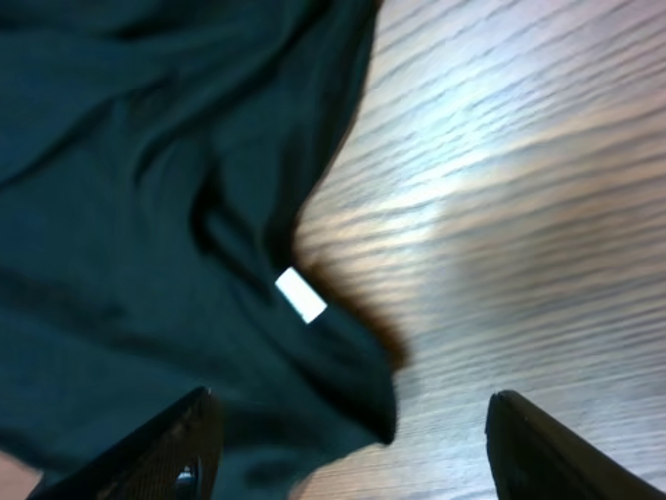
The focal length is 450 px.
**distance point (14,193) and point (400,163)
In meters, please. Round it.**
Around 0.25 meters, point to point.

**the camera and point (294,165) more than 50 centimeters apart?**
no

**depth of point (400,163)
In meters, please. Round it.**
Looks like 0.21 meters.

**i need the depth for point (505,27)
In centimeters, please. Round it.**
Point (505,27) sits about 18 centimeters away.

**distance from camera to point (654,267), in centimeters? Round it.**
That's 18 centimeters.

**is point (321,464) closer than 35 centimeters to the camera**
yes

